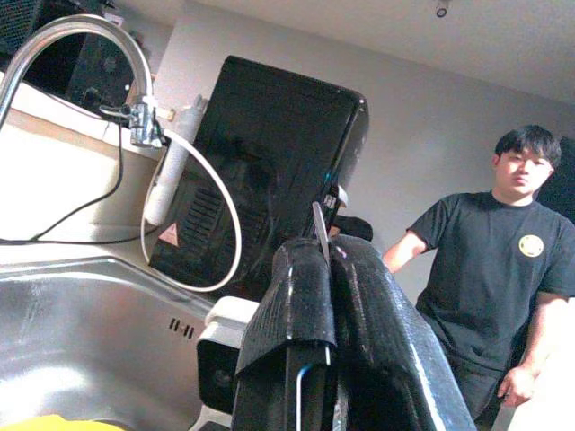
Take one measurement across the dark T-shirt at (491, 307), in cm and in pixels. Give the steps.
Physical size ≈ 55.5 cm
Opposite edges: (491, 195), (491, 373)
Size in the image = 373 - 195 = 178 px
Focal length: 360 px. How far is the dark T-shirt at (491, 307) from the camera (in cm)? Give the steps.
Depth = focal length · physical size / size in the image = 360 · 55.5 / 178 = 112.2 cm
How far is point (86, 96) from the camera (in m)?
0.589
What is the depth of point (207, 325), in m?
0.163
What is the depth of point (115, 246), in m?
0.719
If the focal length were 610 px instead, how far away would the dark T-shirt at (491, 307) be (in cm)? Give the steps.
Depth = focal length · physical size / size in the image = 610 · 55.5 / 178 = 190.2 cm
